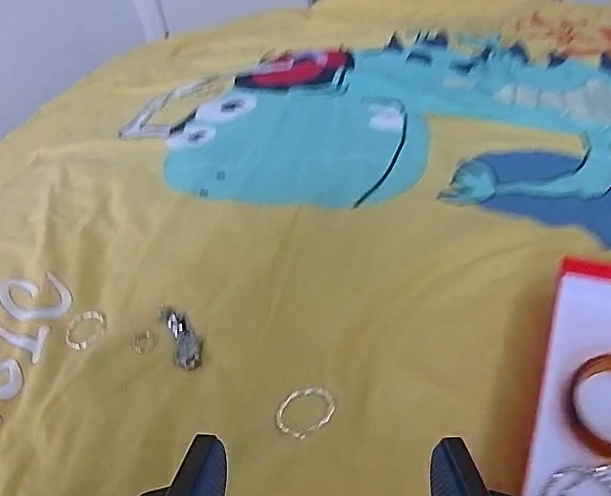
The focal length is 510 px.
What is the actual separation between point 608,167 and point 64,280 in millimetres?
551

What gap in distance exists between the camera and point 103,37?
6.717ft

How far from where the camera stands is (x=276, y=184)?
517 mm

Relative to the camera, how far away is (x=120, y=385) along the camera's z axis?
0.35m

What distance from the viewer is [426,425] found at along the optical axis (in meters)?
0.28

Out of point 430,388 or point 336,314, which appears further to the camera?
point 336,314

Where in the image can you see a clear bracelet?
(305,411)

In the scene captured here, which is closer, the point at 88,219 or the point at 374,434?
the point at 374,434

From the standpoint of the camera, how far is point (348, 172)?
0.51 m

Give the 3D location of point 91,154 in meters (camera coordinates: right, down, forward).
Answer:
(-0.305, -0.141, 0.682)

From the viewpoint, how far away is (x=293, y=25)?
1024 millimetres

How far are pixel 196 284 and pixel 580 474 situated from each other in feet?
1.06

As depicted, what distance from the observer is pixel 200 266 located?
43.7 centimetres

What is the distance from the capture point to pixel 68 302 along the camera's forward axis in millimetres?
439

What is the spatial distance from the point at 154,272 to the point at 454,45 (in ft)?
1.97

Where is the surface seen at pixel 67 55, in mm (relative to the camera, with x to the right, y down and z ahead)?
(-993, -833, 1882)

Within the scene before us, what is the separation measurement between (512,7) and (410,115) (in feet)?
1.95

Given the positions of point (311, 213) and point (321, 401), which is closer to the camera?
point (321, 401)
